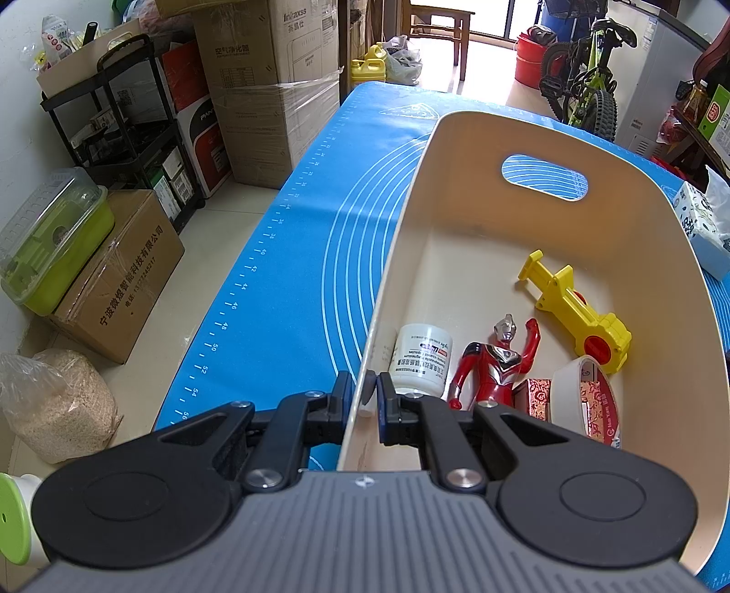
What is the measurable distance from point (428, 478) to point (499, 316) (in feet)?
0.712

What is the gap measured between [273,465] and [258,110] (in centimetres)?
94.0

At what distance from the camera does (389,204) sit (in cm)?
32.5

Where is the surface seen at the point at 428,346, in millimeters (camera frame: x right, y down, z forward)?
(38, 29, 203)

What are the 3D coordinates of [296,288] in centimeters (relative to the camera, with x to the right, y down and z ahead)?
(-5.6, -0.9, 27.0)

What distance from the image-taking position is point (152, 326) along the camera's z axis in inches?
29.36

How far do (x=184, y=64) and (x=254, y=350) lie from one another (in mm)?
872

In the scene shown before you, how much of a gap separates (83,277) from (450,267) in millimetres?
738

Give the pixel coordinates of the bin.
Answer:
(675, 319)

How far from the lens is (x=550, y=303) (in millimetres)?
245

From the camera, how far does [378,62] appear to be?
45.47 inches

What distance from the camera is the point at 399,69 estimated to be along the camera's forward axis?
1.351 metres

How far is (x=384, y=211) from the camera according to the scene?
318 mm

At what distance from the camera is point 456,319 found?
25.3 cm

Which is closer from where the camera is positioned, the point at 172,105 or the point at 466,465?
the point at 466,465

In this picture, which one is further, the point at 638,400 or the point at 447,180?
the point at 447,180

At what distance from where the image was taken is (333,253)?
11.39 inches

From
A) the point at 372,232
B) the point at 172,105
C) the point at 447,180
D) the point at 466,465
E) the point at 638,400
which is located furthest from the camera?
the point at 172,105
